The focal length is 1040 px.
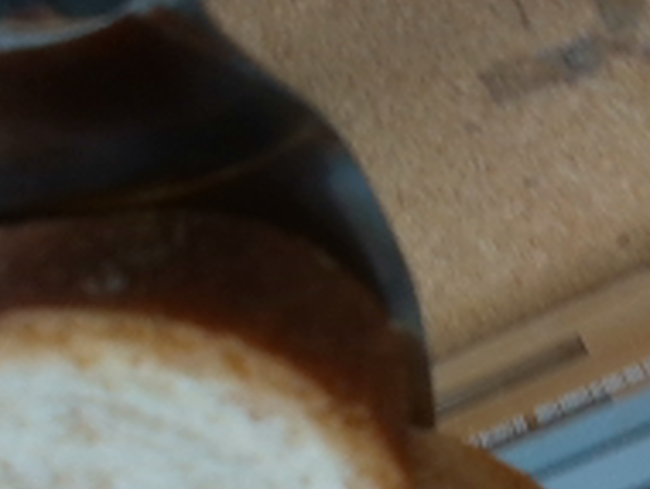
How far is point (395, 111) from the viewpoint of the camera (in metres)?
0.279

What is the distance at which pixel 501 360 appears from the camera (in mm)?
310

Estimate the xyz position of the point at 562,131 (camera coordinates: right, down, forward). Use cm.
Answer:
(6.4, -3.0, 28.6)

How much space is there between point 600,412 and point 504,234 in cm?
6.7

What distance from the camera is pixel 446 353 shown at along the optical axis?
32.0 centimetres

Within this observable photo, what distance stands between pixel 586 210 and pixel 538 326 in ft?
0.125

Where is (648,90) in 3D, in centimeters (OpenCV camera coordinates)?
(8.5, -4.1, 28.2)

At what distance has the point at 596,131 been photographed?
287mm

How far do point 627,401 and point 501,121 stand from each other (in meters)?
0.082

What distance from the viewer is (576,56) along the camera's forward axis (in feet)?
0.903

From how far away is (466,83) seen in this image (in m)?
0.277

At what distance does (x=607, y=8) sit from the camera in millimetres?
270

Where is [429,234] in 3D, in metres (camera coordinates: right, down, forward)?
(0.030, -0.003, 0.299)

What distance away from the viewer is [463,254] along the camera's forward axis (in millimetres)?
303

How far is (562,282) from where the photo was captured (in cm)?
31.0
